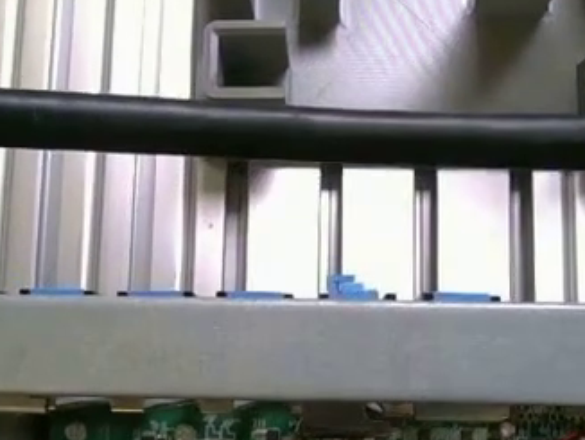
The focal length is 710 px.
Relative to the camera, the point at (363, 270) sits at a depth of 11.4 inches.
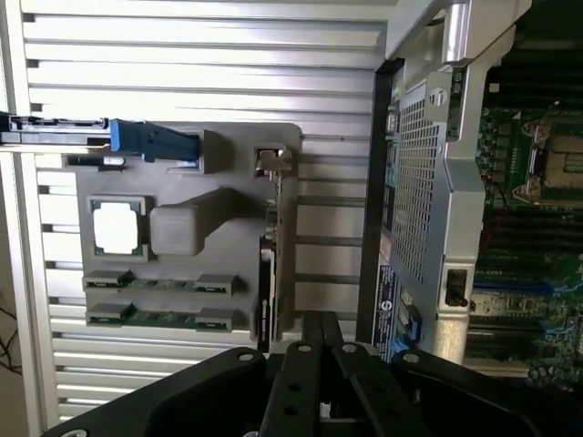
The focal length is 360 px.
Relative to the camera, the point at (168, 176) sits at a depth of 13.6 inches.
